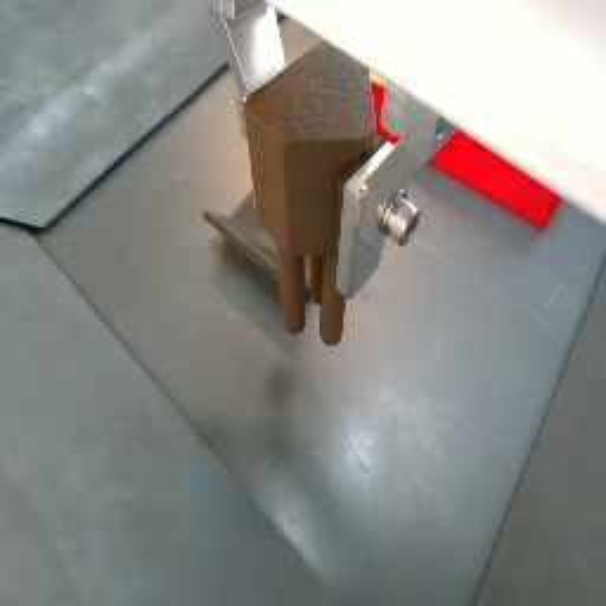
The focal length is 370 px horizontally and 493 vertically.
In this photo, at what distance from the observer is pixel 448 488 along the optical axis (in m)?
0.282

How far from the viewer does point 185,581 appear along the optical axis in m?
0.215

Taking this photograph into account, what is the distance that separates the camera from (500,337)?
329 mm

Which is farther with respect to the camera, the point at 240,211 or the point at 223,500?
the point at 240,211

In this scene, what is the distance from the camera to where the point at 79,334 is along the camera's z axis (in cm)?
32.9

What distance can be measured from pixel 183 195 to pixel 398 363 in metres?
0.283

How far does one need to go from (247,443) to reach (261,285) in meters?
0.121

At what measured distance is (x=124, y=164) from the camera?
1.528ft

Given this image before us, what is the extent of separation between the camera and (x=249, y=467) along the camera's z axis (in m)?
0.301

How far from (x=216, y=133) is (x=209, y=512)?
35.4 cm

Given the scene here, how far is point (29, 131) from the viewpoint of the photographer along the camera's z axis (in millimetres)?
421

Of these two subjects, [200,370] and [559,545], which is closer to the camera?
[559,545]

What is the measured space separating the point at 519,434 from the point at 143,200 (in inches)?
16.71

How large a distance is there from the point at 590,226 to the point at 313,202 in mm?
384

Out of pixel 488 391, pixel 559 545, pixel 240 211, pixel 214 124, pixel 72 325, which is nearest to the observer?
pixel 559 545

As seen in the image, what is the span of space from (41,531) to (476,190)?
0.434m

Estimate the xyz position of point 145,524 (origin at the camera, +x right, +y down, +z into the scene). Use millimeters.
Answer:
(-94, 104, 230)

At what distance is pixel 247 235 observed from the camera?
0.381m

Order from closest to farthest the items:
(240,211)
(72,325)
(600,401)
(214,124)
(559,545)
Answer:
(559,545) < (600,401) < (72,325) < (240,211) < (214,124)

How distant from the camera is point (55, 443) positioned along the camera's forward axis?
242 mm

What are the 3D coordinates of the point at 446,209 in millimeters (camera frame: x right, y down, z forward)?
(161, -75, 394)

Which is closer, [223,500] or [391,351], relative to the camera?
[223,500]

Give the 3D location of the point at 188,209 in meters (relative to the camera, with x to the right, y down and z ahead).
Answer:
(-0.124, -0.081, 0.425)
